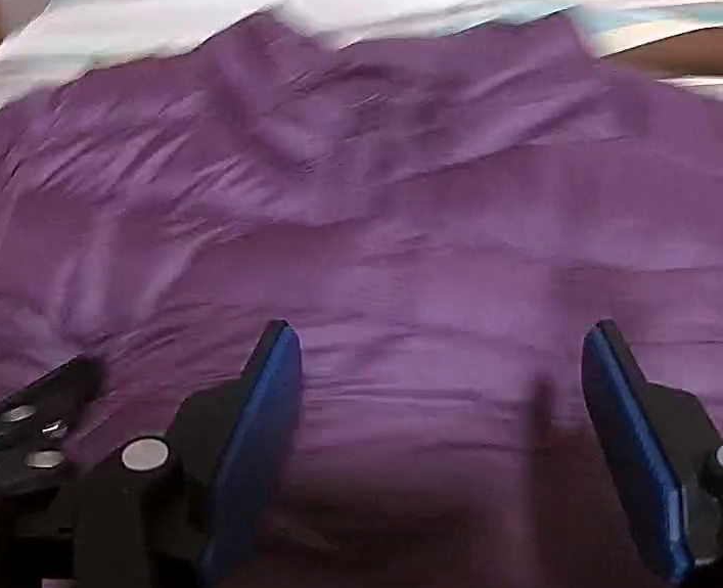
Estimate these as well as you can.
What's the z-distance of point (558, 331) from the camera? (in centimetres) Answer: 17
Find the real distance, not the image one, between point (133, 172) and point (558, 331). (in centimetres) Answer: 18
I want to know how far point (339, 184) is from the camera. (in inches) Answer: 9
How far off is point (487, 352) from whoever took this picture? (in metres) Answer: 0.18
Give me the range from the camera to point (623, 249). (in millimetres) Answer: 189
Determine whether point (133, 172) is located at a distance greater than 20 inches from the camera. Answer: no
